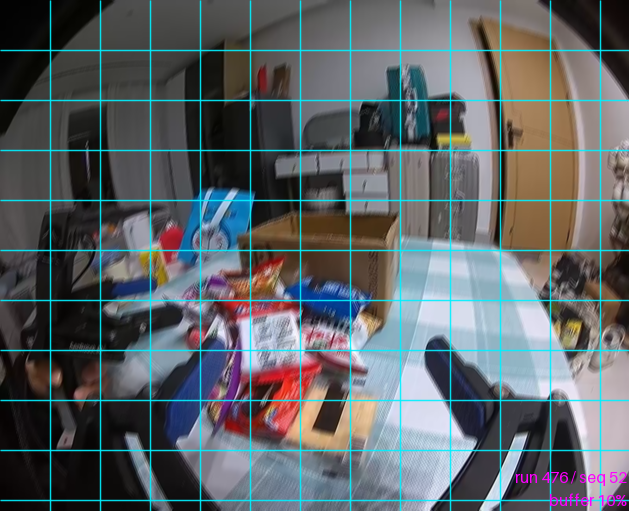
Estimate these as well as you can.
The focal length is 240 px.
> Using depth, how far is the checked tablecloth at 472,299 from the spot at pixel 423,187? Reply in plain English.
Straight-line distance, the checked tablecloth at 472,299 to the spot at pixel 423,187: 181.4 cm.
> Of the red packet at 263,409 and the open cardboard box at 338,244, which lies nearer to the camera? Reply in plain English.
Checking the red packet at 263,409 against the open cardboard box at 338,244, the one with less depth is the red packet.
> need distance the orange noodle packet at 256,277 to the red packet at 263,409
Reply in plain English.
The vector from the orange noodle packet at 256,277 to the red packet at 263,409 has a length of 17.1 cm.
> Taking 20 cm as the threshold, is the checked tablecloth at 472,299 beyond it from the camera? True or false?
True.
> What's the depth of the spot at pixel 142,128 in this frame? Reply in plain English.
The range from the camera to the spot at pixel 142,128 is 239.8 cm.
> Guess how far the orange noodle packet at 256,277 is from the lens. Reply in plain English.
In camera coordinates, the orange noodle packet at 256,277 has a depth of 29.4 cm.
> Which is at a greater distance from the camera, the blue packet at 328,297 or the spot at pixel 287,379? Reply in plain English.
When the blue packet at 328,297 and the spot at pixel 287,379 are compared by camera distance, the farther is the blue packet at 328,297.
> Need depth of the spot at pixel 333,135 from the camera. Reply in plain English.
In this image, the depth of the spot at pixel 333,135 is roughly 240.0 cm.
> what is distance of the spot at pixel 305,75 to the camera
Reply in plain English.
The z-distance from the camera to the spot at pixel 305,75 is 223.3 cm.
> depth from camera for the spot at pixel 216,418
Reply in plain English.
In this image, the depth of the spot at pixel 216,418 is roughly 17.4 cm.
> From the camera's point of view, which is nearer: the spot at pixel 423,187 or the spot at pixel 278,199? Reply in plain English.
Checking the spot at pixel 423,187 against the spot at pixel 278,199, the one with less depth is the spot at pixel 423,187.
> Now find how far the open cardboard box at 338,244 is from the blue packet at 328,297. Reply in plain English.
Measured in 3D, the distance from the blue packet at 328,297 to the open cardboard box at 338,244 is 7.2 cm.
